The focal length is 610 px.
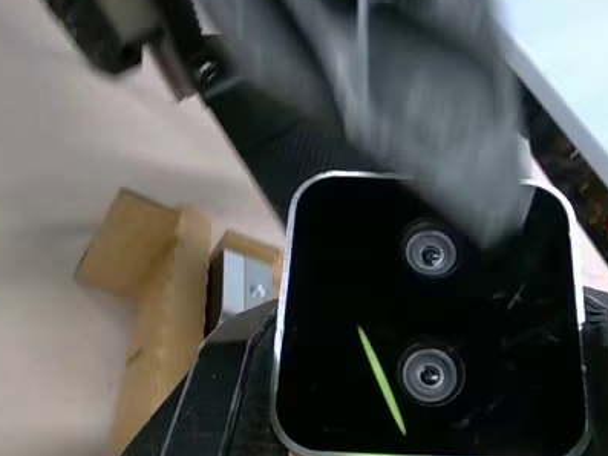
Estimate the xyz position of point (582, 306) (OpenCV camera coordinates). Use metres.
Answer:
(0.039, 0.011, 0.082)

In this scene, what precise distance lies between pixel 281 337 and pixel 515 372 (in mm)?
33

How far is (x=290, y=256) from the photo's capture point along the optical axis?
0.090m

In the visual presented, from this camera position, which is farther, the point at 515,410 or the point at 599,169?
the point at 599,169

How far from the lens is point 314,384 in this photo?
82 mm

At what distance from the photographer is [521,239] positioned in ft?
0.287

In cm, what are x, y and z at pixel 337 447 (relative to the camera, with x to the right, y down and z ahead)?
(0.4, 2.9, 7.9)

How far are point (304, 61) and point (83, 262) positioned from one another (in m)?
0.198

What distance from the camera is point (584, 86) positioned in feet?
2.755

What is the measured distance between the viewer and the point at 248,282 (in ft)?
0.778

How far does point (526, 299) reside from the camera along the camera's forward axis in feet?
0.274

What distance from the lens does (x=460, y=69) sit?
68 millimetres

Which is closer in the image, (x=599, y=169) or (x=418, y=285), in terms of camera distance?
(x=418, y=285)

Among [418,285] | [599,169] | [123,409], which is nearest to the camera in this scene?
[418,285]

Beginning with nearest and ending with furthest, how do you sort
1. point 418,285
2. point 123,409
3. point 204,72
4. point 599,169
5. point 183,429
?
point 183,429 < point 418,285 < point 204,72 < point 123,409 < point 599,169

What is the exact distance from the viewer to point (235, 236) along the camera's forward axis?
24.6 cm

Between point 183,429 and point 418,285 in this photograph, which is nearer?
point 183,429

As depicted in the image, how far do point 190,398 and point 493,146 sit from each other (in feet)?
0.153

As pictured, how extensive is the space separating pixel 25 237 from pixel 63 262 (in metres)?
0.017

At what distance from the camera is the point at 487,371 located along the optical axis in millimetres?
81

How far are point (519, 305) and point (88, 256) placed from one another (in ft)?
0.644

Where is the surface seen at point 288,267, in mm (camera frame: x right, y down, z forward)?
(-2, 6, 89)
